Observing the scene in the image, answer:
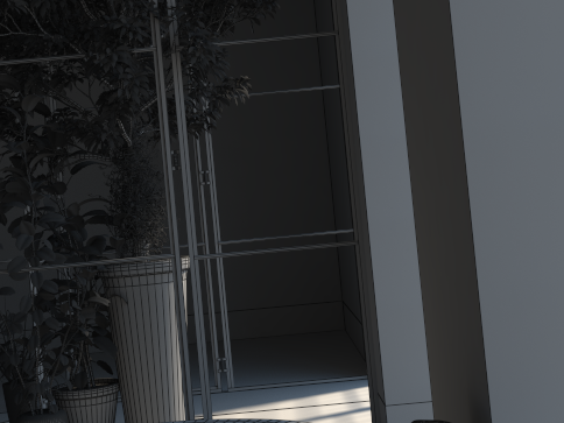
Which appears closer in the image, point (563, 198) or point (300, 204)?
point (563, 198)

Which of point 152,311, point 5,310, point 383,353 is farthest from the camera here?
point 5,310

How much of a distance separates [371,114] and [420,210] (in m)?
1.94

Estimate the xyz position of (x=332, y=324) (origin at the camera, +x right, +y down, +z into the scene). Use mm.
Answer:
(555, 1235, 11381)

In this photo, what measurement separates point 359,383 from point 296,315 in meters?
3.66

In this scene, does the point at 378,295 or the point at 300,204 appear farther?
the point at 300,204

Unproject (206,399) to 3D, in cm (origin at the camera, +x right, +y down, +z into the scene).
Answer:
(-40, 100, 553)

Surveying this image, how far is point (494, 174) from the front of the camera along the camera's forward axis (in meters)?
2.44

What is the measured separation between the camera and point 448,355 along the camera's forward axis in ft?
9.83

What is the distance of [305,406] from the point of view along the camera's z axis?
23.1ft

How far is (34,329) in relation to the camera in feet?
20.5

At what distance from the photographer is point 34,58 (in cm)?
552

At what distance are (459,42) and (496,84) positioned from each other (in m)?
0.13

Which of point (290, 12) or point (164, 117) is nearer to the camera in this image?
point (164, 117)

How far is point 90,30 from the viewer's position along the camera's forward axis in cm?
664

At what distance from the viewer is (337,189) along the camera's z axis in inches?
411

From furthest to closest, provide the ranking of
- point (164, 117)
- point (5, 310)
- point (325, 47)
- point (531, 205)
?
point (5, 310)
point (325, 47)
point (164, 117)
point (531, 205)

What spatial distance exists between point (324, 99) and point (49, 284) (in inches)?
234

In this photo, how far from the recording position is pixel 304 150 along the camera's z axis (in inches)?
448

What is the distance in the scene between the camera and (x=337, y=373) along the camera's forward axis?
834cm

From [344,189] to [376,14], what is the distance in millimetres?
4360

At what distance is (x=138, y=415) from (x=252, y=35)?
603cm

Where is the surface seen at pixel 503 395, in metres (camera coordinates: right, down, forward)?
(0.52, 0.43, 2.44)
